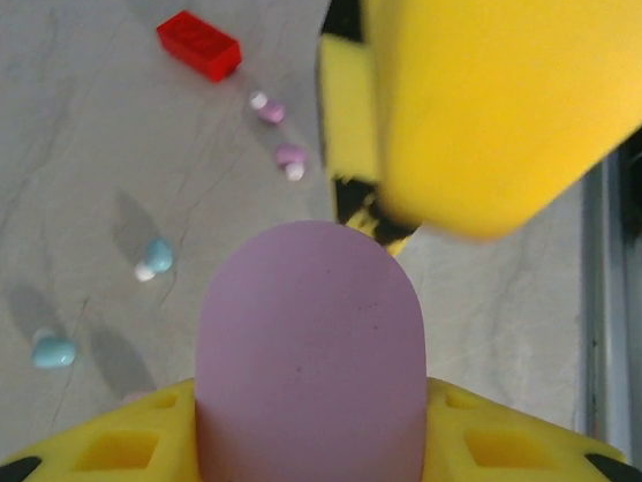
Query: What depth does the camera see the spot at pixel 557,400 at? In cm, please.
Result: 24 centimeters.
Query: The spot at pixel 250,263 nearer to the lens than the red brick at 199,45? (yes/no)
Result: Yes.
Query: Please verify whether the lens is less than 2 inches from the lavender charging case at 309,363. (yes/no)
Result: No.
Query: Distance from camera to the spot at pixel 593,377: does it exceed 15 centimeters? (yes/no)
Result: Yes.
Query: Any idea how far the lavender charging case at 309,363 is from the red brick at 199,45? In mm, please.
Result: 331 millimeters.
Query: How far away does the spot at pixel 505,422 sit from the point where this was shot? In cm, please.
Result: 7 centimeters.
